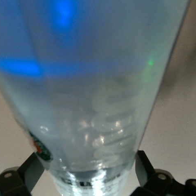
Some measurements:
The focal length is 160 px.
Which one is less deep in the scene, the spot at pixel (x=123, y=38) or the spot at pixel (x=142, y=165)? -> The spot at pixel (x=123, y=38)
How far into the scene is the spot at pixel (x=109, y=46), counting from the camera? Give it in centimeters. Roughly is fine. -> Approx. 10 cm
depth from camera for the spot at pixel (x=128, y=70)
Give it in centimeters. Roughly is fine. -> Approx. 12 cm
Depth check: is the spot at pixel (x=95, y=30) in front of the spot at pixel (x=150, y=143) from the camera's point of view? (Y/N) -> Y
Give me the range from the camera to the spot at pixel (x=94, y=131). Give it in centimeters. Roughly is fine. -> Approx. 14 cm
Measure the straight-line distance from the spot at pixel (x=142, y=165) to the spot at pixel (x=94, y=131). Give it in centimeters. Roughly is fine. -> Approx. 5 cm
